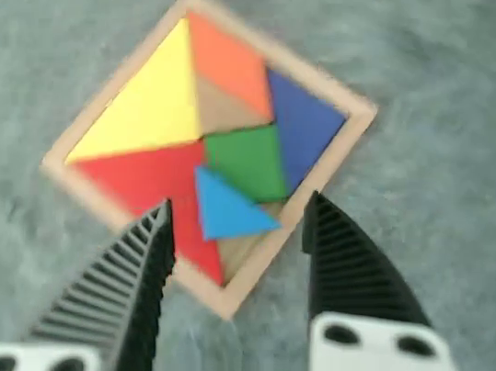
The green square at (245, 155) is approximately 31 millimeters in width.
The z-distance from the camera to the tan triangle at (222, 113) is 205 millimeters.
